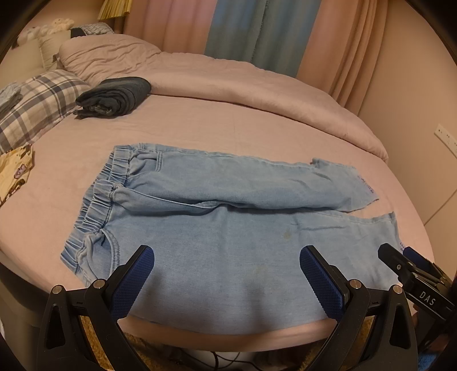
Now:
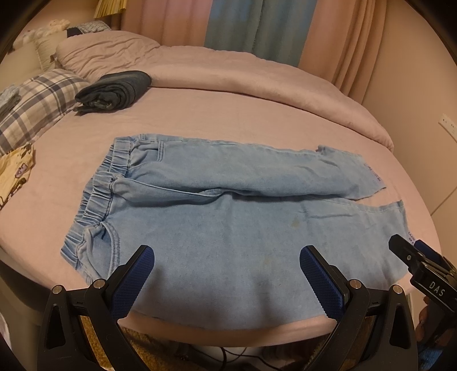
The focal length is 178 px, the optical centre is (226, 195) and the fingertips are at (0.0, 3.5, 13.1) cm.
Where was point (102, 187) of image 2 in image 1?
[102, 195]
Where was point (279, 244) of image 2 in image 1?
[271, 254]
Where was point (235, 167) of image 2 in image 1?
[231, 179]
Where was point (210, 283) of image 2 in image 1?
[205, 290]
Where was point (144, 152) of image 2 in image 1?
[143, 161]
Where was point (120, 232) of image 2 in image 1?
[120, 239]
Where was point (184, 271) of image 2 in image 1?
[181, 279]
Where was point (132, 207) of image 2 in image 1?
[131, 216]
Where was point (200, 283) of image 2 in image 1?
[195, 290]
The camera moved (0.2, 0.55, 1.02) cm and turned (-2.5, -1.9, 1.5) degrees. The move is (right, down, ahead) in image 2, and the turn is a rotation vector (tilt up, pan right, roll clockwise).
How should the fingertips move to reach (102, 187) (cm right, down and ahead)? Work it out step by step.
Same point in image 1: (102, 195)
Lens distortion: too large to triangulate
Depth ≈ 17.5 cm
Right of the camera ≈ -14.8 cm
Down from the camera ≈ -1.0 cm
Offset = (right, down, depth) - fingertips = (-14.8, -1.0, 17.5) - (0.0, 3.5, 13.1) = (-14.8, -4.5, 4.4) cm
Between the fingers? no
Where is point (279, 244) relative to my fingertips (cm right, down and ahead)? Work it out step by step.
Same point in image 1: (271, 254)
Lens distortion: small
Without the rotation = (271, 254) rotated by (2.5, 1.9, -1.5) degrees = (278, 245)
Disparity in x = 278 - 279 = -1 px, too small to triangulate
Depth ≈ 20.7 cm
Right of the camera ≈ 6.6 cm
Down from the camera ≈ 6.0 cm
Offset = (right, down, depth) - fingertips = (6.6, 6.0, 20.7) - (0.0, 3.5, 13.1) = (6.6, 2.5, 7.6) cm
Between the fingers? no
